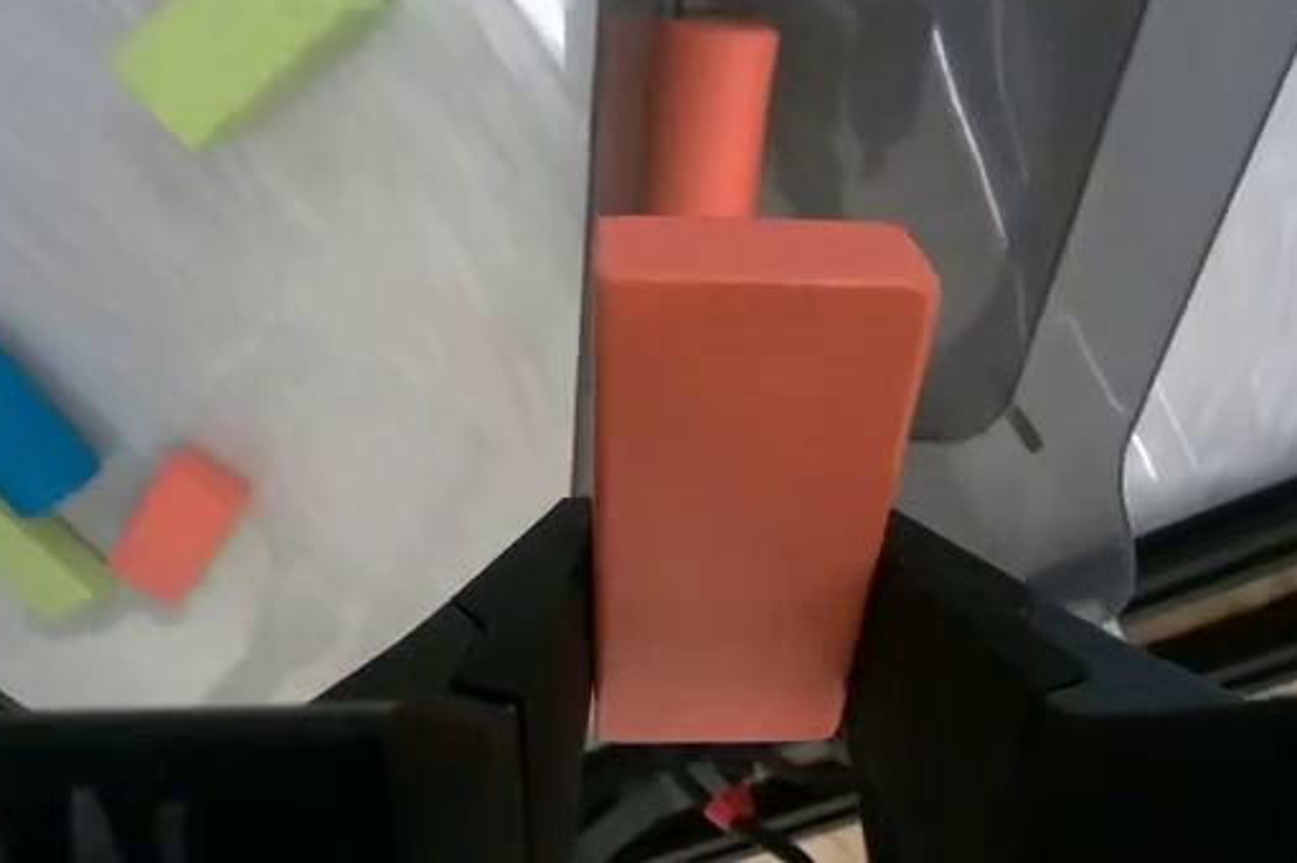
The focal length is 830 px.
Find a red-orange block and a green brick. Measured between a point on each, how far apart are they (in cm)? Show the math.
Red-orange block: pixel (194, 503), depth ≈ 30.0 cm
Green brick: pixel (31, 554), depth ≈ 31.7 cm
Offset in the image plane ≈ 7.6 cm
Depth offset = 31.7 - 30.0 = 1.7 cm
Total distance = √(offset in the image plane² + depth offset²) = √(7.6² + 1.7²) = 7.8 cm
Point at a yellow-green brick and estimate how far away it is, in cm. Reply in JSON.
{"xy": [272, 8], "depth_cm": 20.3}
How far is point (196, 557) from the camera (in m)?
0.31
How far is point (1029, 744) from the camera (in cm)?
6.1
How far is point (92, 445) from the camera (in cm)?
30.5
